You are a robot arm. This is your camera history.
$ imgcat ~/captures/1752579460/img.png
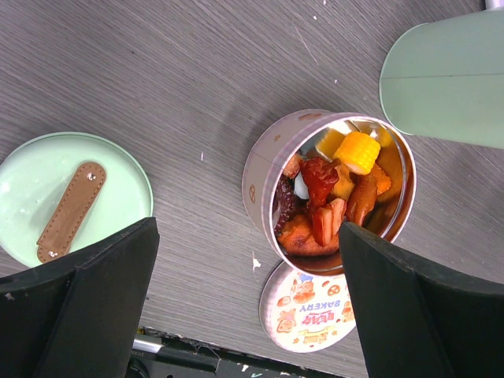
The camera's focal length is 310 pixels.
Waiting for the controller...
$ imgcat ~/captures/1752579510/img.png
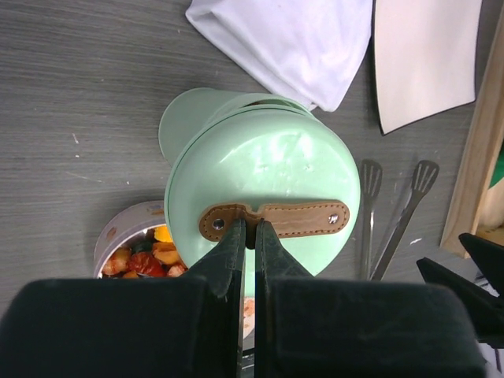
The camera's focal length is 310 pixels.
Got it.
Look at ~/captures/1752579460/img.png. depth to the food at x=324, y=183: 25.2 cm.
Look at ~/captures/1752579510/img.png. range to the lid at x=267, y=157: 14.1 cm.
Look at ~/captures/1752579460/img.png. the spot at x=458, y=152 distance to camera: 35.3 cm.
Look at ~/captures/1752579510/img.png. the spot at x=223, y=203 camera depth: 14.2 cm.
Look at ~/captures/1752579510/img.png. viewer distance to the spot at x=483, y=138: 54.8 cm.
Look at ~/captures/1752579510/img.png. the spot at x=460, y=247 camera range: 61.1 cm.
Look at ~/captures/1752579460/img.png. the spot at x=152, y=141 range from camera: 24.2 cm.
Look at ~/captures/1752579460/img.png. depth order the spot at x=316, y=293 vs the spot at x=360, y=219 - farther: The spot at x=316, y=293.
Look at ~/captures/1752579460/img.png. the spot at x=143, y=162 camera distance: 24.5 cm.
